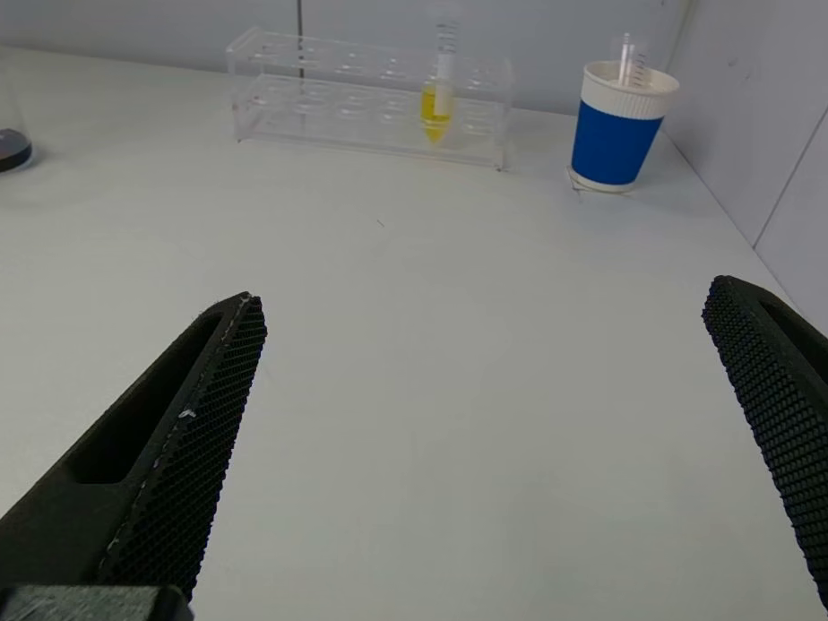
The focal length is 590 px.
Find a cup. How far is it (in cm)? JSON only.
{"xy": [624, 110], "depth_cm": 45.6}
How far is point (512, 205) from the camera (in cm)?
46.8
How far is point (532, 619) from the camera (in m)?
0.213
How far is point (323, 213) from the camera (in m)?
0.423
